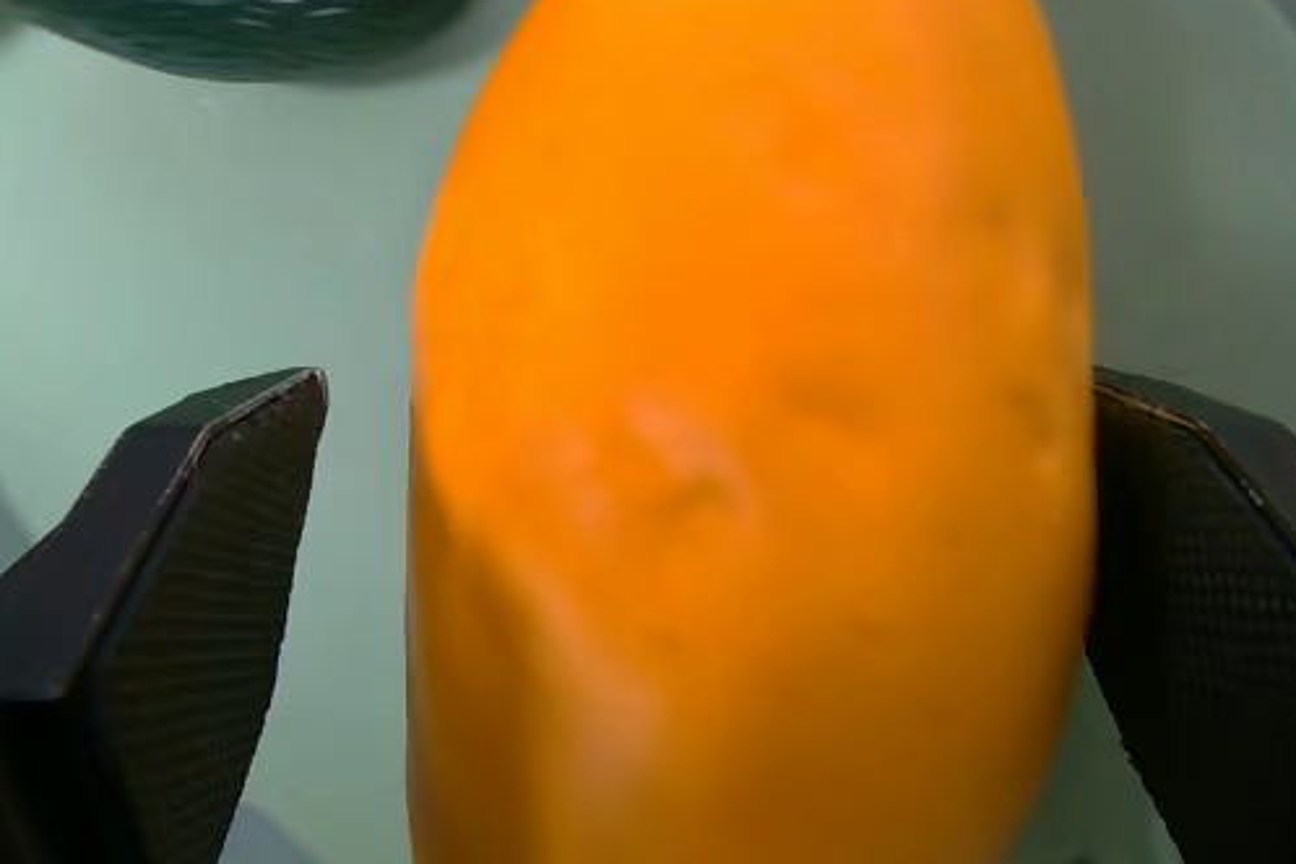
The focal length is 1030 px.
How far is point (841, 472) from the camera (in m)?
0.065
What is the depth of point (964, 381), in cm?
6.8
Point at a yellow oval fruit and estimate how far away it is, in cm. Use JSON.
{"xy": [753, 524], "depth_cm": 6.4}
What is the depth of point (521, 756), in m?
0.068
